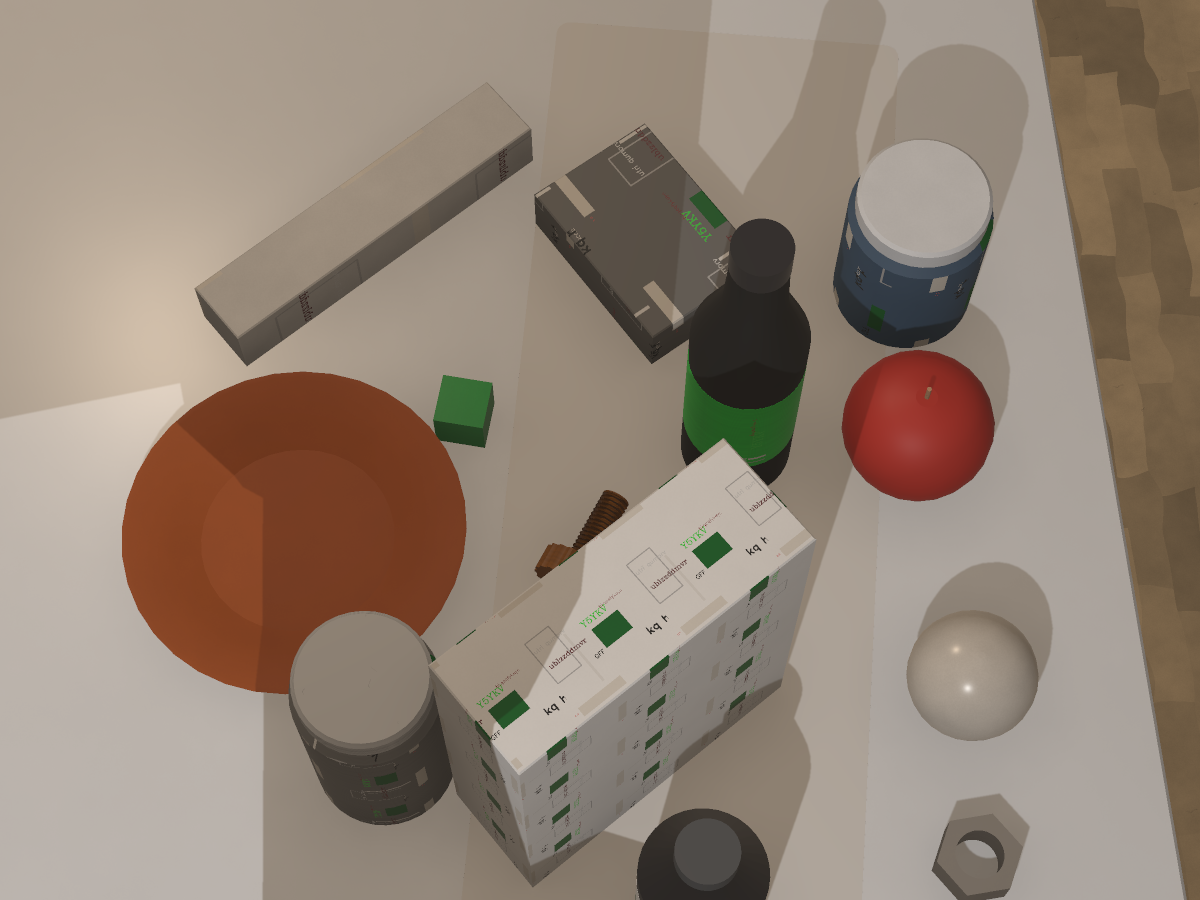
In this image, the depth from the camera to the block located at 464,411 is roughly 1.26 metres.
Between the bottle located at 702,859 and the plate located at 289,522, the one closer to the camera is the bottle.
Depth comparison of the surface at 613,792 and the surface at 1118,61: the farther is the surface at 1118,61.
